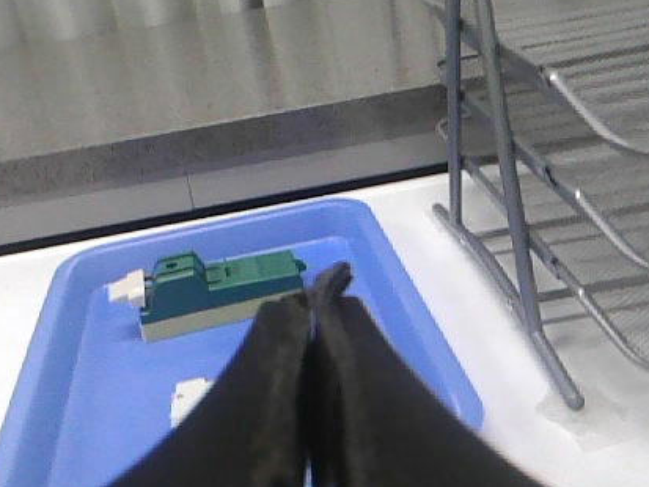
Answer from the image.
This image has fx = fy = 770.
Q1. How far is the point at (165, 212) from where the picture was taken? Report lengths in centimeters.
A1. 76.0 centimeters

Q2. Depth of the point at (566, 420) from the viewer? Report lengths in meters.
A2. 0.442 meters

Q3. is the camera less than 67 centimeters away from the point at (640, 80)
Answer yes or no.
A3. Yes

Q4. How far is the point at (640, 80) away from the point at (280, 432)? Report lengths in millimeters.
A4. 436 millimeters

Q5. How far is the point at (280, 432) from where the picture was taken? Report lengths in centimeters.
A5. 8.3 centimeters

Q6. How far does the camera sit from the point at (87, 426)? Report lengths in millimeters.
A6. 492 millimeters

